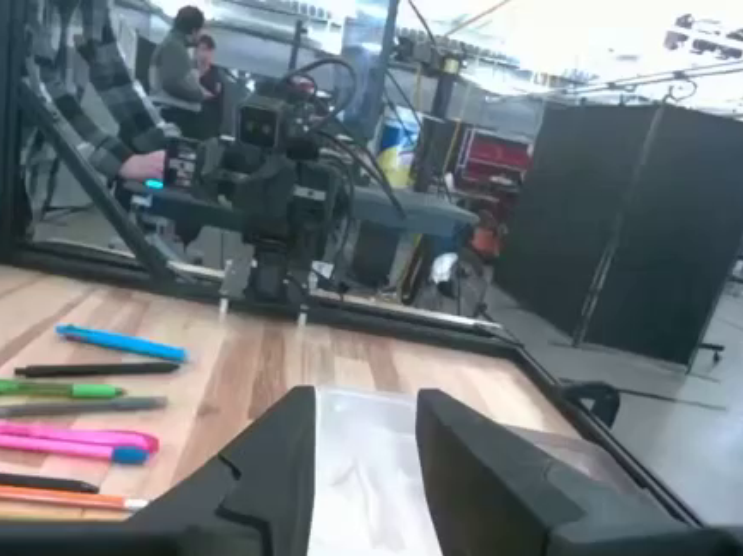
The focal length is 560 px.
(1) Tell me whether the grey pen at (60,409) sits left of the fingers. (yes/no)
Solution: yes
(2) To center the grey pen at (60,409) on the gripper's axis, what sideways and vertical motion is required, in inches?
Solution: 8.4 left / 6.8 down
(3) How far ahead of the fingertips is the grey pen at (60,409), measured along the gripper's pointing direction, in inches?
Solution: 11.4
